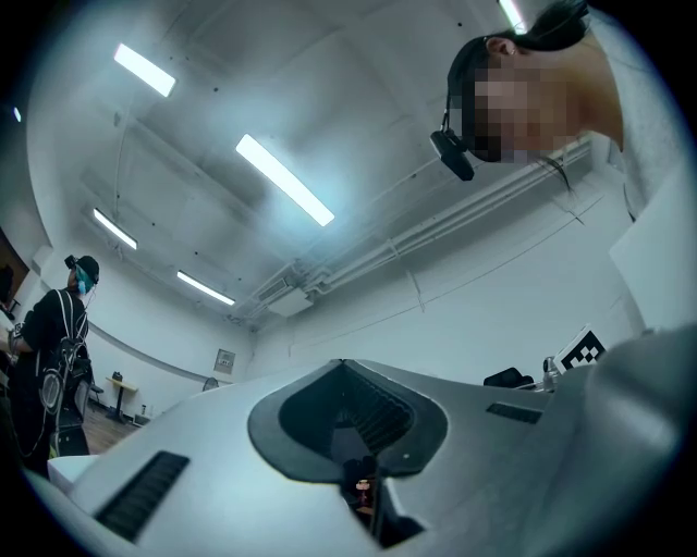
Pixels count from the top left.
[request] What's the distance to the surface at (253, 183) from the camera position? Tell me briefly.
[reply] Close to 1.97m.
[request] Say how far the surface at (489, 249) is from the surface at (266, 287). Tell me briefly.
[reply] About 3.84m.
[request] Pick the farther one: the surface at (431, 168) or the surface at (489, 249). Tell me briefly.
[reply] It would be the surface at (431, 168).
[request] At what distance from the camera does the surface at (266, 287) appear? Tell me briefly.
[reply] 3.16m, roughly.
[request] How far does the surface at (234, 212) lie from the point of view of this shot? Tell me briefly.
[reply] I'd say 2.17m.
